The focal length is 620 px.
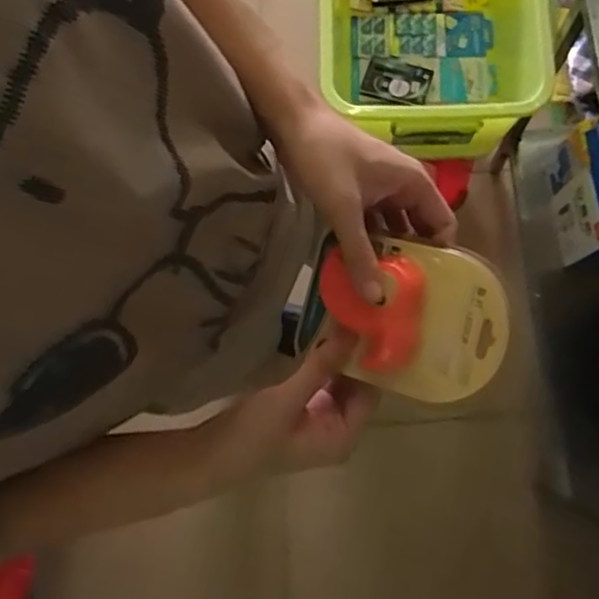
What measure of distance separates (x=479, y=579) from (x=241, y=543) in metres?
0.55

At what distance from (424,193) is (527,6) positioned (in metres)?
1.01

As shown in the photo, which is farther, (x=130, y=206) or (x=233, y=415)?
(x=233, y=415)

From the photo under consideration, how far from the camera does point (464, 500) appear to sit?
146.5cm

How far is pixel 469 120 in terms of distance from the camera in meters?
0.96

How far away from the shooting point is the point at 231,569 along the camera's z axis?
1546mm

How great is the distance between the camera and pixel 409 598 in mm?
1448

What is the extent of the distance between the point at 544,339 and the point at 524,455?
27.2 cm

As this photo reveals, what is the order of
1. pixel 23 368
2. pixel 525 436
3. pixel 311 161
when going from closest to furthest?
1. pixel 23 368
2. pixel 311 161
3. pixel 525 436

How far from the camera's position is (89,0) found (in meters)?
0.27

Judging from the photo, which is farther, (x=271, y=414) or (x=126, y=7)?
(x=271, y=414)

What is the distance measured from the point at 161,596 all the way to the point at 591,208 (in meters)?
1.31

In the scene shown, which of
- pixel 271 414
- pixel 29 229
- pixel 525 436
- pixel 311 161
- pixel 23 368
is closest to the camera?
pixel 29 229

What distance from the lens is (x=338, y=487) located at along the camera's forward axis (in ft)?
5.05

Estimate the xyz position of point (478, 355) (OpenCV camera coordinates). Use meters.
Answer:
(0.119, 0.036, 0.405)

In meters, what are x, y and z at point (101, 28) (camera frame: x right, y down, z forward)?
(-0.090, -0.124, 0.280)

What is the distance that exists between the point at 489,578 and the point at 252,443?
1182 mm

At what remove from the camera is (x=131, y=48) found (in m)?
0.30

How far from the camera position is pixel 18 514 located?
431mm

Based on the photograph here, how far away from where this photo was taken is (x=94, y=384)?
1.291 ft

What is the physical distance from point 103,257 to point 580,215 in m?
1.03

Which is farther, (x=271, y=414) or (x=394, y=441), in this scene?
(x=394, y=441)

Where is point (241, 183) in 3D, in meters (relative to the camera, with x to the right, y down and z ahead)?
(-0.037, -0.076, 0.401)
